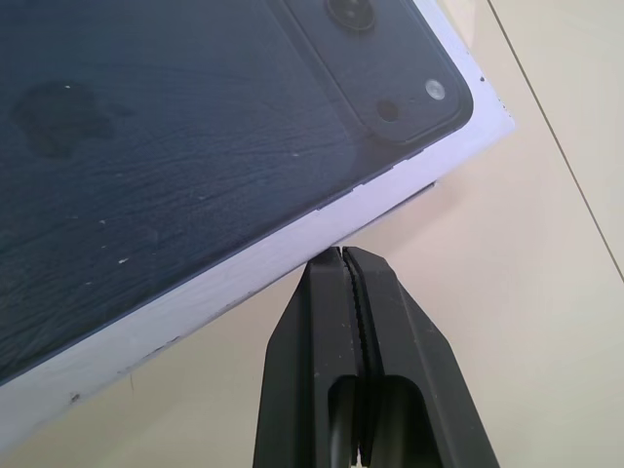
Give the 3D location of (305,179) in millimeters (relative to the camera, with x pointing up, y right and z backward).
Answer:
(13, 0, -93)

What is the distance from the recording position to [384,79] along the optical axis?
0.11 m

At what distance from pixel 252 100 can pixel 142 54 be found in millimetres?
27

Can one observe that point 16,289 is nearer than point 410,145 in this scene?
Yes

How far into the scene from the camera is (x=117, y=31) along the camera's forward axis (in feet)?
0.28

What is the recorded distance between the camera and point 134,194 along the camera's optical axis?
8.1cm

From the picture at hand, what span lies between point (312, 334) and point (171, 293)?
3.0 cm

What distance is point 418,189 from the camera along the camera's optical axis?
0.10m

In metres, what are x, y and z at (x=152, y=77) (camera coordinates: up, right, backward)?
(0.036, -0.036, -0.089)

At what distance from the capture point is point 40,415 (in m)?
0.07

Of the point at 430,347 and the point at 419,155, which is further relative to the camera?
the point at 419,155

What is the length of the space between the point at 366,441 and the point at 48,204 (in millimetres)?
74

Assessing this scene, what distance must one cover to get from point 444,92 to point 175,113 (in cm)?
7.9

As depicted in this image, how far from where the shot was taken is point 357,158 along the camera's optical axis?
99 millimetres

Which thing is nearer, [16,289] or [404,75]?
[16,289]

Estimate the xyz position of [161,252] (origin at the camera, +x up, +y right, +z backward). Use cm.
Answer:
(-0.4, -3.0, -7.9)

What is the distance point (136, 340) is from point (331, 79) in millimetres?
80

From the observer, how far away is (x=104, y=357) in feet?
0.24

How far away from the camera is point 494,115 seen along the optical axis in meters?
0.12

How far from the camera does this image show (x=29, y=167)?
0.247 ft

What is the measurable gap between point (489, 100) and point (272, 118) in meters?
0.07
